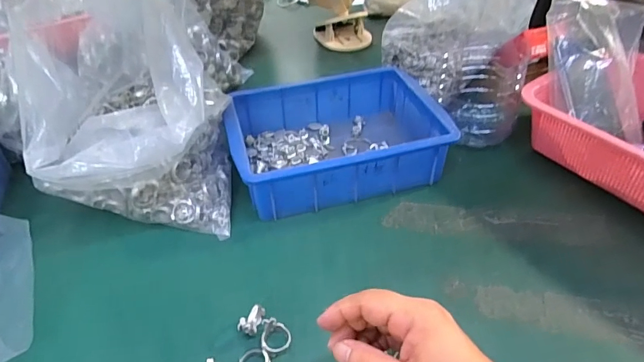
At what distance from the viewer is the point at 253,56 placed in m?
0.76

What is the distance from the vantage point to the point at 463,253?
0.42 m

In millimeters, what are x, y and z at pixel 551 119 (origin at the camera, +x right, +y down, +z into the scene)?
(260, -70, 474)

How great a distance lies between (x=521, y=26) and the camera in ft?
2.04

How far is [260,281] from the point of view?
404 mm

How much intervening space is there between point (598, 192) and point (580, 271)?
130 mm

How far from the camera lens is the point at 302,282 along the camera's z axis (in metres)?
0.40

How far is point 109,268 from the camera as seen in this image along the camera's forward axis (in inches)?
16.06

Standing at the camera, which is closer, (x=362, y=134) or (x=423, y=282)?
(x=423, y=282)

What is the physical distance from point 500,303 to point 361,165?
0.19 meters

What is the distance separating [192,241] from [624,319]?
41.2cm

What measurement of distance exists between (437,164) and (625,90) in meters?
0.25

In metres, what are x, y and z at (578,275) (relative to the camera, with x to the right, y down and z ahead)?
(0.242, 0.089, 0.394)

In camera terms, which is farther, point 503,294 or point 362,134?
point 362,134

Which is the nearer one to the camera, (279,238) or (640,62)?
(279,238)

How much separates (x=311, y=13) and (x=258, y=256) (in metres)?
0.66

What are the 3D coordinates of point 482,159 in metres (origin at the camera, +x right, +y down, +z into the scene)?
(0.202, -0.028, 0.527)

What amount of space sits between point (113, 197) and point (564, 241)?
18.33 inches

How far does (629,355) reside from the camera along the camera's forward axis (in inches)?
13.45

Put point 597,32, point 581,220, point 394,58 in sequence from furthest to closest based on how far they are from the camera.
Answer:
point 394,58
point 597,32
point 581,220

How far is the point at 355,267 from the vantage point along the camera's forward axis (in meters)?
0.41

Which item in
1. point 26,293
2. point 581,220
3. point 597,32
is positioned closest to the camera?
point 26,293

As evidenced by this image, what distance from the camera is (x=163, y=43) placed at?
1.279 feet
